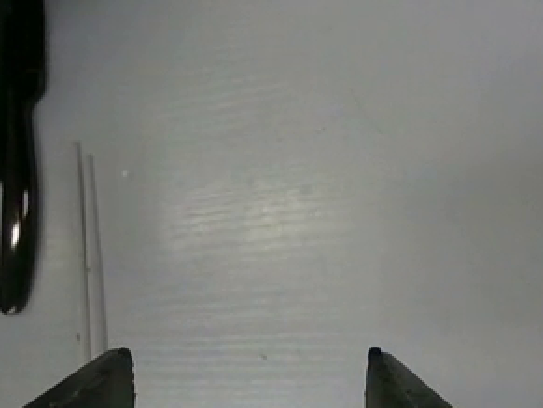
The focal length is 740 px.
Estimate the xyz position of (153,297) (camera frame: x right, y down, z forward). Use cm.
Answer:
(-5.0, 4.0, 31.3)

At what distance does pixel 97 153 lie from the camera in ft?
1.074

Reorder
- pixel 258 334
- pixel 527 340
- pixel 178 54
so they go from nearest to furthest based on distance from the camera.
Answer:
pixel 527 340 < pixel 258 334 < pixel 178 54

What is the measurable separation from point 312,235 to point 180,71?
0.092 metres

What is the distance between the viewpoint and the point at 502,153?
0.915ft

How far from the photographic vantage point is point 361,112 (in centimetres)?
29.6

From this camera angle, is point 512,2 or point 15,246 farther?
point 15,246

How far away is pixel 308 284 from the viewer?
294 mm

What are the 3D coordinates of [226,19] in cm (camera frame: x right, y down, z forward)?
(-1.9, -7.7, 31.6)

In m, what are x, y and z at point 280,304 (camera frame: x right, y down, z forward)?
(0.004, 0.041, 0.297)

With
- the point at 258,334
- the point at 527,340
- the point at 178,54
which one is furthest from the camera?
the point at 178,54

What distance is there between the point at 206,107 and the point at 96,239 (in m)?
0.076

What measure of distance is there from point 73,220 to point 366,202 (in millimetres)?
131

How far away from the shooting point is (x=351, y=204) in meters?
0.293

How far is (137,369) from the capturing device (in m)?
0.311

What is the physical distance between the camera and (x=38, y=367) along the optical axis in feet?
1.066

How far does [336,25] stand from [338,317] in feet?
0.385

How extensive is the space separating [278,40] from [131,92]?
69 millimetres

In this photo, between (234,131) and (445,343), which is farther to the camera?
(234,131)

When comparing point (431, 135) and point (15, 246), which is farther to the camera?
point (15, 246)

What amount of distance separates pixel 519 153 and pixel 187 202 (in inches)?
5.30

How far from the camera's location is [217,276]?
1.003 feet

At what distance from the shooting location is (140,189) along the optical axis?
1.048 feet
